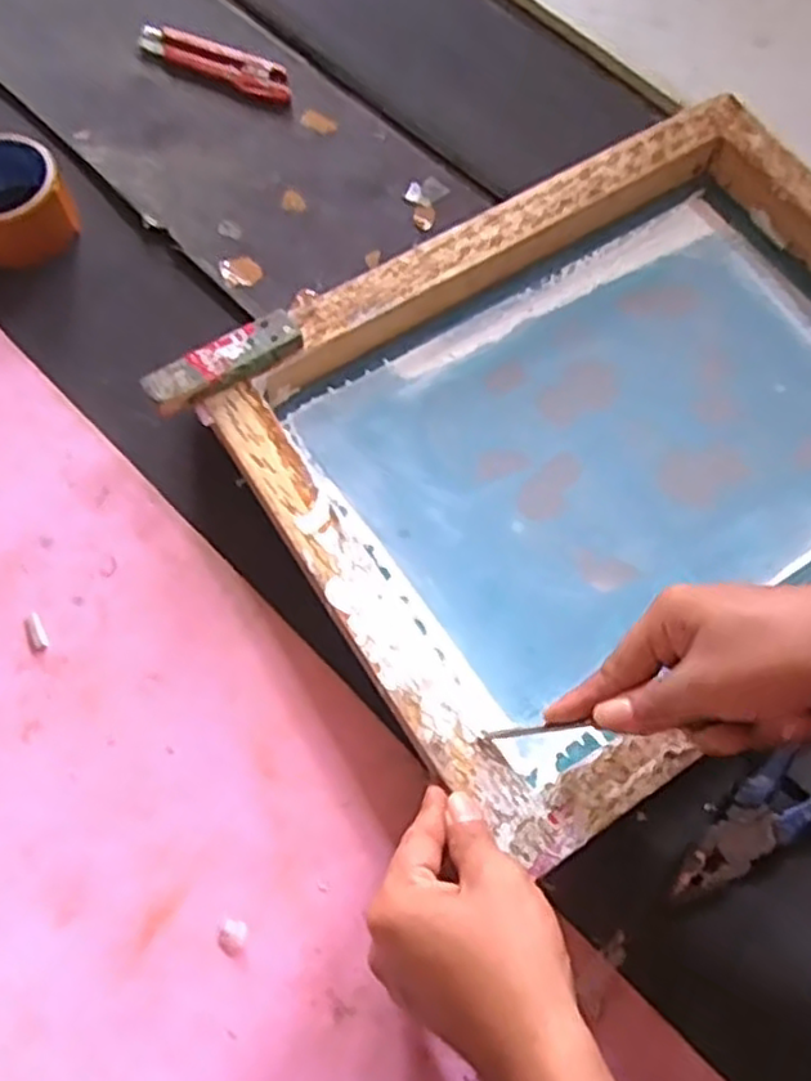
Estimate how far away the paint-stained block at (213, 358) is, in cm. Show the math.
Opposite edges: (149, 399), (300, 329)
Real size across the view ≈ 10.7 cm
Apparent size = √((300 − 149)² + (399 − 329)²) = 166 px
Focal length ≈ 830 px
Distance from the camera = focal length × real size / apparent size = 830 × 10.7 / 166 = 53.5 cm
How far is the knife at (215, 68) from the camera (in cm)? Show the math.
Opposite edges: (138, 36), (291, 93)
Real size across the view ≈ 13.8 cm
Apparent size = √((291 − 138)² + (93 − 36)²) = 163 px
Distance from the camera = focal length × real size / apparent size = 830 × 13.8 / 163 = 70.3 cm
